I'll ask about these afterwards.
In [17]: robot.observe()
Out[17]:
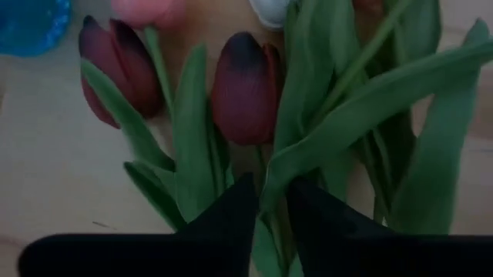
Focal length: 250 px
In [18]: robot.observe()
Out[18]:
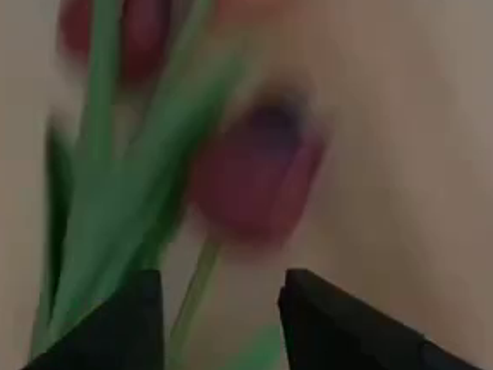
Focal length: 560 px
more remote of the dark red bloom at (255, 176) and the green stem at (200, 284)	green stem
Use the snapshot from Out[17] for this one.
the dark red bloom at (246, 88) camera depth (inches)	4
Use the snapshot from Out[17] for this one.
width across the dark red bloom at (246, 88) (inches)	1
